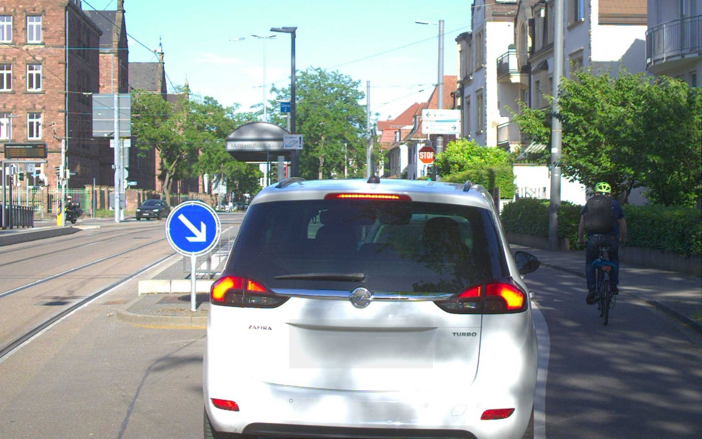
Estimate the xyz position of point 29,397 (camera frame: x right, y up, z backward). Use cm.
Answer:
(-242, -137, -946)

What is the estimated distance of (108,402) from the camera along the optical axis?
923cm

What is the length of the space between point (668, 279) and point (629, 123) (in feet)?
22.9

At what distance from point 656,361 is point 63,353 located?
580cm

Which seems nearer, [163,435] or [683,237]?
[163,435]

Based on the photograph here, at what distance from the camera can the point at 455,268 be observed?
6.30m

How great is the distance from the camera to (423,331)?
244 inches

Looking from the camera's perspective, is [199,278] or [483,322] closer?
[483,322]

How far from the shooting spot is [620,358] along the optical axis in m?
12.5

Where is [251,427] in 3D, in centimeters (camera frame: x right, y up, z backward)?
(-49, -106, -629)

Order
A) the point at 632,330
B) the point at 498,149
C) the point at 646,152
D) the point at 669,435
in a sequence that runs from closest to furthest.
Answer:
the point at 669,435 → the point at 632,330 → the point at 646,152 → the point at 498,149

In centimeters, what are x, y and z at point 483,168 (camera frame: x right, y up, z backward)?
(613, 211, -5712)

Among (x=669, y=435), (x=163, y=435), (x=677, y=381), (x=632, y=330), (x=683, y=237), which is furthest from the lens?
(x=683, y=237)

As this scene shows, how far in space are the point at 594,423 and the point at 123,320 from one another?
25.5 ft

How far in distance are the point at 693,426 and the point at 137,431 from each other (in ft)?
12.6

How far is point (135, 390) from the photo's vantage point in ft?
32.5

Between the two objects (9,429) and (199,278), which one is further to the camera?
(199,278)

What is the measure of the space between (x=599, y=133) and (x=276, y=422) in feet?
96.6

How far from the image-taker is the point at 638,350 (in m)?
13.2

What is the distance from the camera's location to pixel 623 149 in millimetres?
34365

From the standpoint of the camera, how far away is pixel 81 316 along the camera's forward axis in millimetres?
15792

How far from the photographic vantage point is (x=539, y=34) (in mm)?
63675

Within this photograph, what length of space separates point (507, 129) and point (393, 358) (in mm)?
61371
